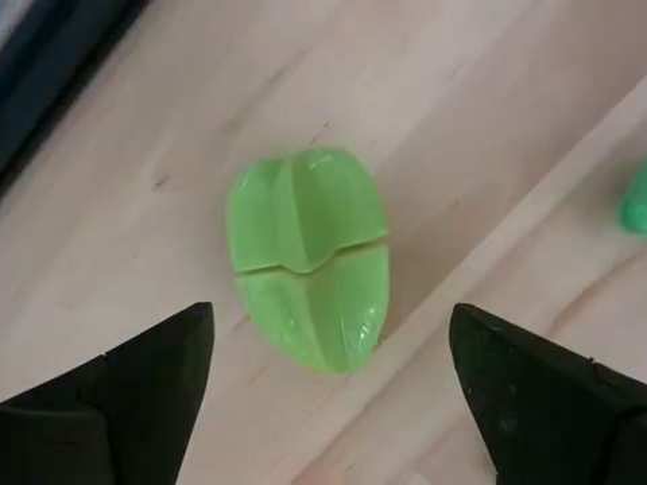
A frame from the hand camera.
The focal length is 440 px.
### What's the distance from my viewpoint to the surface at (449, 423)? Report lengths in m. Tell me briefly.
About 0.175 m from the camera.

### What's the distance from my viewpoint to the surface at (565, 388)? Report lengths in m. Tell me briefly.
About 0.071 m from the camera.

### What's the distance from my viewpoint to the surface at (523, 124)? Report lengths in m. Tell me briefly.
About 0.159 m from the camera.

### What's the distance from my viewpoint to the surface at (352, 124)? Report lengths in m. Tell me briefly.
About 0.156 m from the camera.

